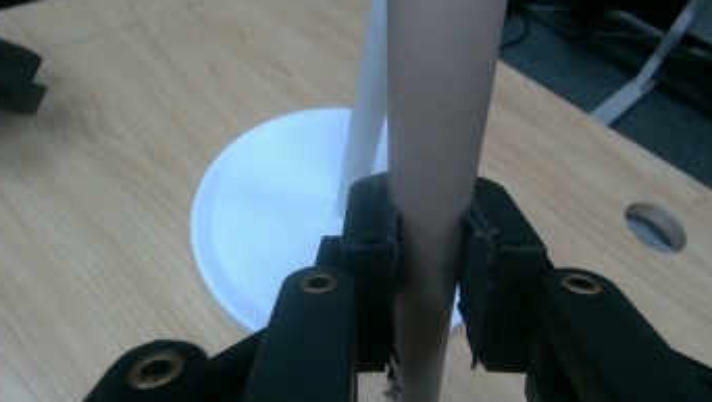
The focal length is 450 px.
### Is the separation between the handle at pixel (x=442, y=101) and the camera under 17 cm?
Yes

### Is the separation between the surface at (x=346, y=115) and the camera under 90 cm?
Yes

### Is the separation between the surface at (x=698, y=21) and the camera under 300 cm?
Yes

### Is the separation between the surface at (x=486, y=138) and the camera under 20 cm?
No

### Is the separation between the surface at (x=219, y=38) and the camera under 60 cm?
Yes

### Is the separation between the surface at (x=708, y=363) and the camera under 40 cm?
Yes

